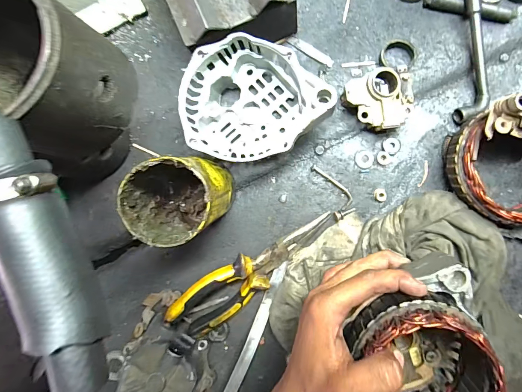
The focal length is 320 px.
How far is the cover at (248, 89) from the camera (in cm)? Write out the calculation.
Edges: (178, 97), (337, 97)
True span ≈ 17.0 cm
Apparent span = 337 - 178 = 159 px
Depth = focal length × true span / apparent span = 320 × 17.0 / 159 = 34.2 cm
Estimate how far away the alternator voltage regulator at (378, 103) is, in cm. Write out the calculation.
Edges: (342, 99), (413, 99)
True span ≈ 7.9 cm
Apparent span = 413 - 342 = 71 px
Depth = focal length × true span / apparent span = 320 × 7.9 / 71 = 35.6 cm
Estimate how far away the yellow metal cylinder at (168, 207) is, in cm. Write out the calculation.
Edges: (116, 199), (232, 199)
True span ≈ 11.5 cm
Apparent span = 232 - 116 = 116 px
Depth = focal length × true span / apparent span = 320 × 11.5 / 116 = 31.7 cm
